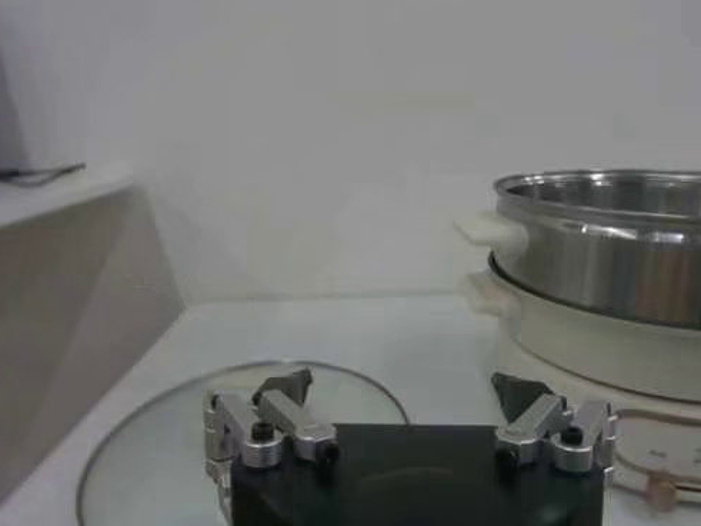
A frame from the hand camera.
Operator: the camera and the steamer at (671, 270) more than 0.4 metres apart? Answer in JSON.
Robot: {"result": false}
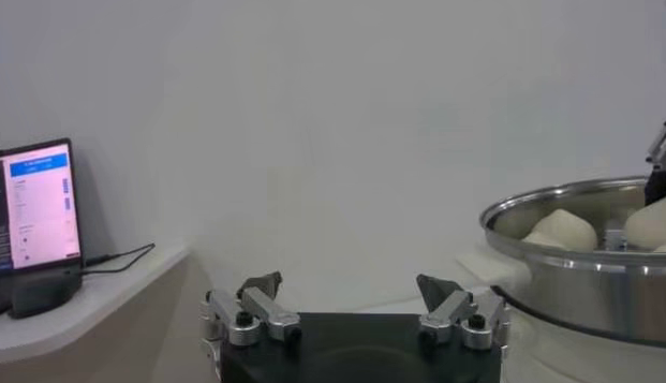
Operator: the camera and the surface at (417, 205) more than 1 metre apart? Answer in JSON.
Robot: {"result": false}
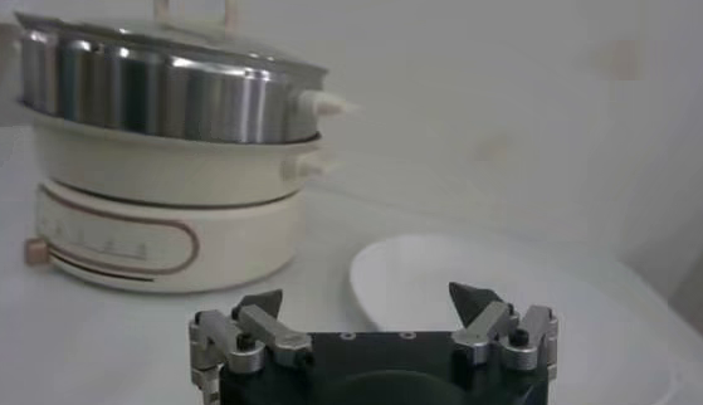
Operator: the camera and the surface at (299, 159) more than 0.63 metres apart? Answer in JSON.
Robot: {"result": false}
